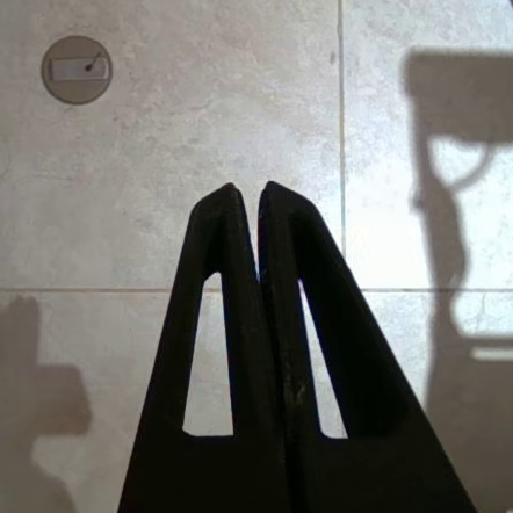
What would you say the width of the round floor drain at (77,59) is in cm? Answer: 5.8 centimetres.
